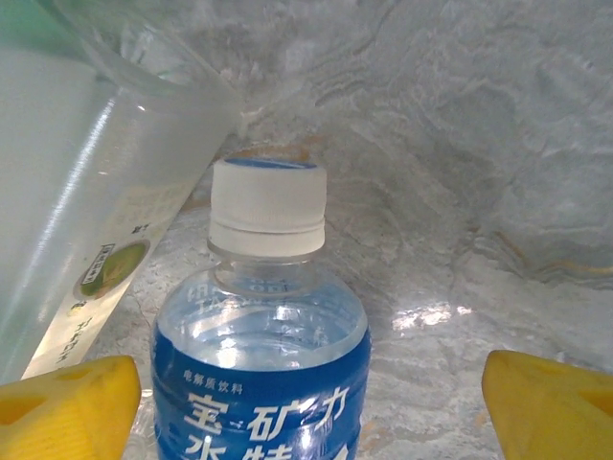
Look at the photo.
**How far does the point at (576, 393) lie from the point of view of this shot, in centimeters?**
6.8

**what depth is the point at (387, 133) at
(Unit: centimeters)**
11.6

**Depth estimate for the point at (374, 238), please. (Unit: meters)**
0.125

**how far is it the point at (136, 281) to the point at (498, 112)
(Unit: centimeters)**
15.8

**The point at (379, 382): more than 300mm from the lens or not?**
no

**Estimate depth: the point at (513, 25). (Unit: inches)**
3.8

